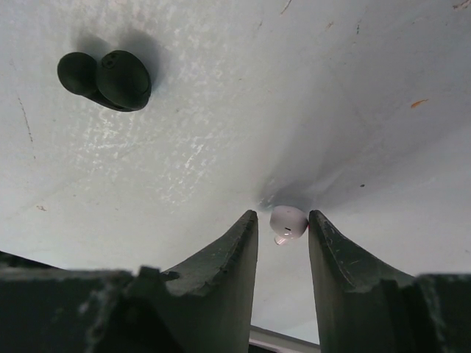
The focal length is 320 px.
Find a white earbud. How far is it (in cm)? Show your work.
Position in the image: (288, 222)
Opposite edges: (283, 205), (293, 238)
Span in pixels = √((293 − 283)² + (238 − 205)²) = 34 px
Real span ≈ 1.6 cm
Depth = focal length × real span ÷ span in pixels = 320 × 1.6 ÷ 34 = 15.1 cm
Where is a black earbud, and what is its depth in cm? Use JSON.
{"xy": [108, 79], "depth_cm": 9.3}
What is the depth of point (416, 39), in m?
0.09
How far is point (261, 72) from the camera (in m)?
0.10
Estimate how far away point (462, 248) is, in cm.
17.3
